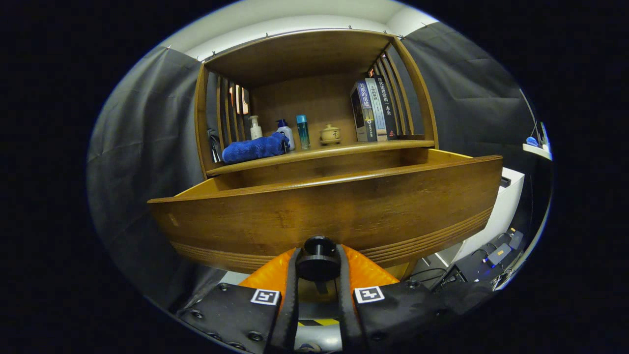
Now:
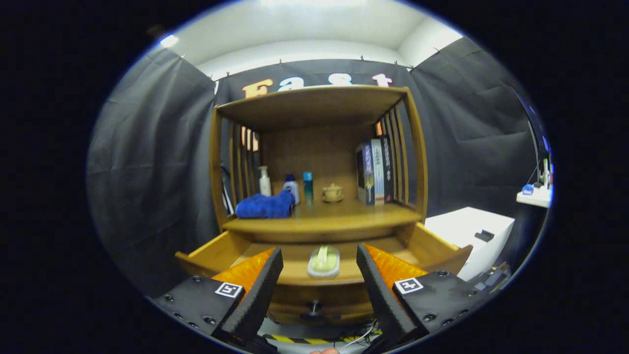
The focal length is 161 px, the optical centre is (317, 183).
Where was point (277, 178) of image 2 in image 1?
[270, 129]
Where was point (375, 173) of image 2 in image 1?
[374, 108]
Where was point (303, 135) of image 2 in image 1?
[294, 85]
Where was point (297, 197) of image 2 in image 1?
[291, 141]
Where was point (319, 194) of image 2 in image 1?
[315, 139]
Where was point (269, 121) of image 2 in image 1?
[257, 72]
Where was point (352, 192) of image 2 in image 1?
[351, 134]
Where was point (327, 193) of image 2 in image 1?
[323, 134]
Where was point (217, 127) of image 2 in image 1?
[205, 76]
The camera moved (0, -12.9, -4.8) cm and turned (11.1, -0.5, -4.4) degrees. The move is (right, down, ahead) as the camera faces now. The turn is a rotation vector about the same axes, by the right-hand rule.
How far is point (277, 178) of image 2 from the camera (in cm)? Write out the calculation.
Same point in image 1: (270, 129)
Lens distortion: too large to triangulate
Depth: about 75.8 cm
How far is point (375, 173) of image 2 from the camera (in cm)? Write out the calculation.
Same point in image 1: (374, 108)
Lens distortion: too large to triangulate
Depth: about 53.7 cm
